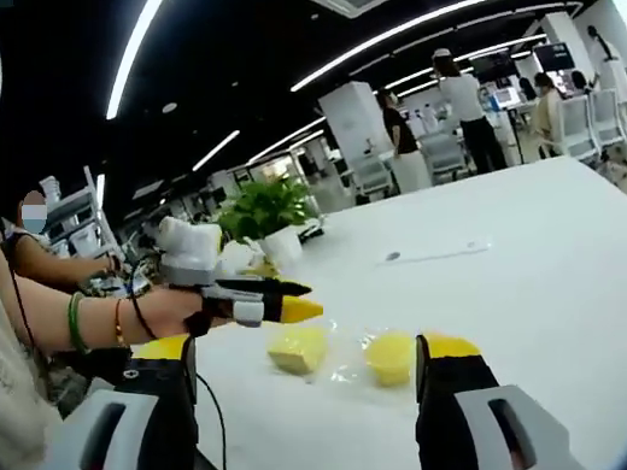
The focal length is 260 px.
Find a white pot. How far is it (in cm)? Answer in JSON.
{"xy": [281, 246], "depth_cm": 91.2}
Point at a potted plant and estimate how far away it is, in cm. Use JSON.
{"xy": [268, 207], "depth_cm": 87.9}
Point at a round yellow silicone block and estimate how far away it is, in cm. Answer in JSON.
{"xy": [391, 352], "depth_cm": 29.1}
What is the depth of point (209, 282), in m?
0.254
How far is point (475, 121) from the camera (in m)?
2.010
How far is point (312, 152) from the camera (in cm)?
554.7
